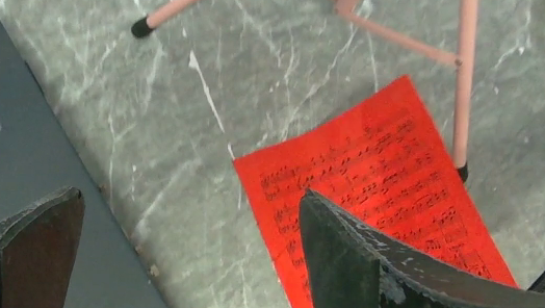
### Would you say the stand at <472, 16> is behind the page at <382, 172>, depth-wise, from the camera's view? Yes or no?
No.

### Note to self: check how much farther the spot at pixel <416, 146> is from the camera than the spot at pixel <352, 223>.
0.320 metres.

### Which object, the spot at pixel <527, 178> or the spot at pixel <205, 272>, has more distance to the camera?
The spot at pixel <527, 178>.

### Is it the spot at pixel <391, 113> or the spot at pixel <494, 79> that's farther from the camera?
The spot at pixel <494, 79>.

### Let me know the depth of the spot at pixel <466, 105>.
0.452 metres.

